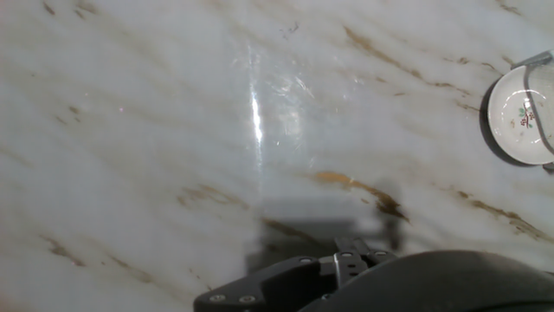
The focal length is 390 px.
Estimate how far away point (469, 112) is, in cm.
41.7
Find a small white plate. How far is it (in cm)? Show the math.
Pixel: (512, 121)
Endpoints: (501, 78), (529, 164)
Size in the image = √((529 − 501)² + (164 − 78)²) = 90 px
Actual size ≈ 9.3 cm
Depth = focal length × actual size / size in the image = 390 × 9.3 / 90 = 40.3 cm
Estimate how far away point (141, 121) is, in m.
0.408
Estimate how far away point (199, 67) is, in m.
0.411
